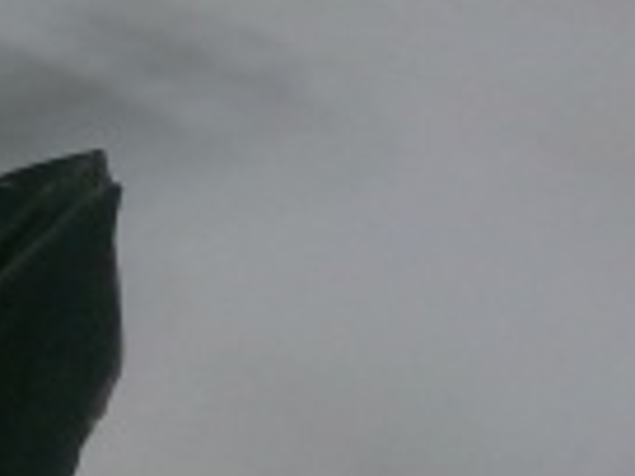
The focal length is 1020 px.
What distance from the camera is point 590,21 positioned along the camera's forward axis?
38.0 cm

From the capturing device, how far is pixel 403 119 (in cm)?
36.1

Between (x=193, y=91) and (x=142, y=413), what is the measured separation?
14.9 cm

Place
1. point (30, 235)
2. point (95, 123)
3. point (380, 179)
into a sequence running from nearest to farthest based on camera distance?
point (30, 235), point (380, 179), point (95, 123)

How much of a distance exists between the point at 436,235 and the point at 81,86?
0.571 feet

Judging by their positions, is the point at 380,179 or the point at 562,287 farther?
the point at 380,179

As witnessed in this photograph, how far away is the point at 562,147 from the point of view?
334 mm

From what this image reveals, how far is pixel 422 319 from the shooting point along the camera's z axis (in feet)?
0.967

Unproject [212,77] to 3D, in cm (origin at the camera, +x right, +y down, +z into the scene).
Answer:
(-4.0, -6.3, 40.2)

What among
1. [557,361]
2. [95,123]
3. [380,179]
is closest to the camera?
[557,361]

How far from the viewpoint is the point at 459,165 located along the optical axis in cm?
33.8

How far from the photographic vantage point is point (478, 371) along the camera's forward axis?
0.914 feet

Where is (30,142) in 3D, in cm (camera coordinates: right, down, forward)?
(-10.6, -3.7, 39.5)

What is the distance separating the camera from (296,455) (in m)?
0.273

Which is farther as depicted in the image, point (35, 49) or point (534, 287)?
point (35, 49)

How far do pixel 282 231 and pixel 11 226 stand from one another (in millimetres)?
252

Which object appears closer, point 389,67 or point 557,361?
point 557,361

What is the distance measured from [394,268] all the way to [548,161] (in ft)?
0.216

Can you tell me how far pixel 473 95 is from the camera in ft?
1.187

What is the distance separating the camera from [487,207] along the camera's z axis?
0.321 meters

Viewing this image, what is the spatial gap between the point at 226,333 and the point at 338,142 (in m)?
0.087

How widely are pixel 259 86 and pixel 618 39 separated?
13.8 centimetres

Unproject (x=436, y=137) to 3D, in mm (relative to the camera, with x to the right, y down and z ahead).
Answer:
(42, -35, 350)
